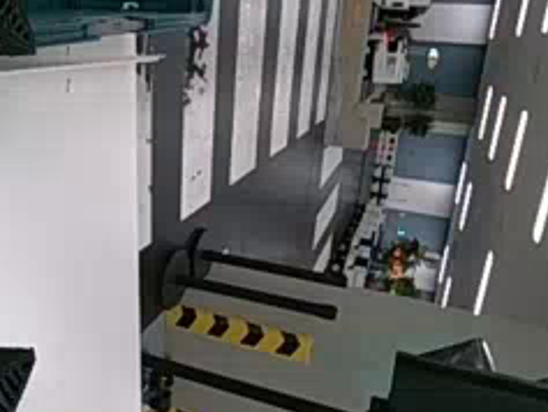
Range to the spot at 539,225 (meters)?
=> 6.175 m.
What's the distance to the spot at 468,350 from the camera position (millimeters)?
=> 1853 mm.
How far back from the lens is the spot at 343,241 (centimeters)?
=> 1081.4 cm.
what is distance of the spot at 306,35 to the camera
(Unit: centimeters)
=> 471.7 cm.
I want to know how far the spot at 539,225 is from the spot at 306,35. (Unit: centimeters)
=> 363.4 cm.
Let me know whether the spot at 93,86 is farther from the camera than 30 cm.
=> Yes.
